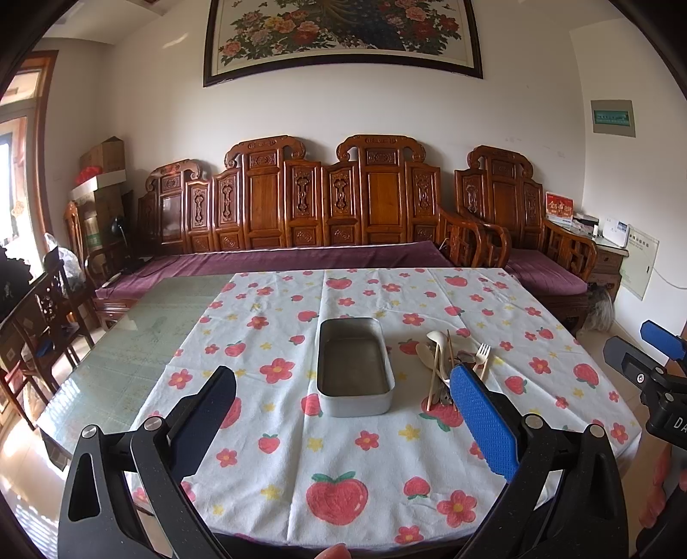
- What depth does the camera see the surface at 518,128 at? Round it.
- It's 1.2 metres away.
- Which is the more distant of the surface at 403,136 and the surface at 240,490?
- My answer is the surface at 403,136.
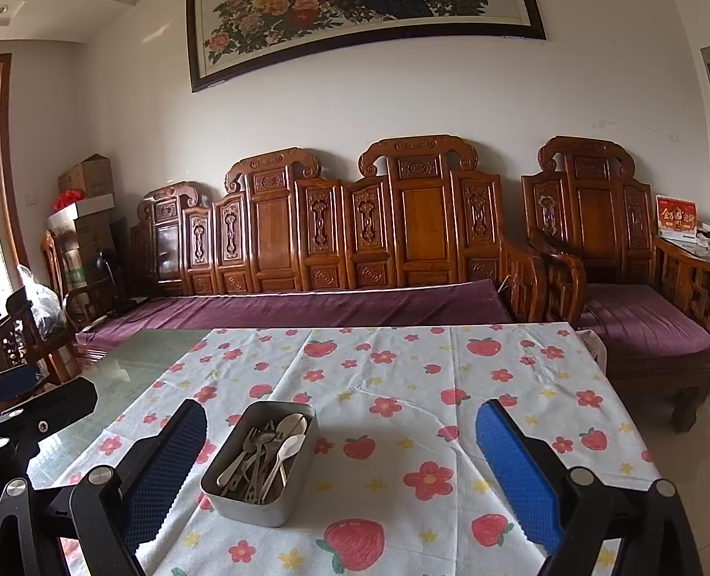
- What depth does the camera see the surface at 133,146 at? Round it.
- It's 1.7 metres away.
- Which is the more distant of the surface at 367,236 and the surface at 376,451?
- My answer is the surface at 367,236.
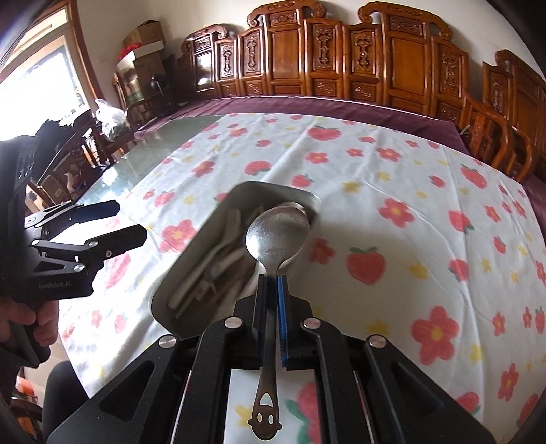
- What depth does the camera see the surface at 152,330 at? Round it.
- It's 0.2 metres away.
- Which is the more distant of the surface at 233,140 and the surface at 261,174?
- My answer is the surface at 233,140.
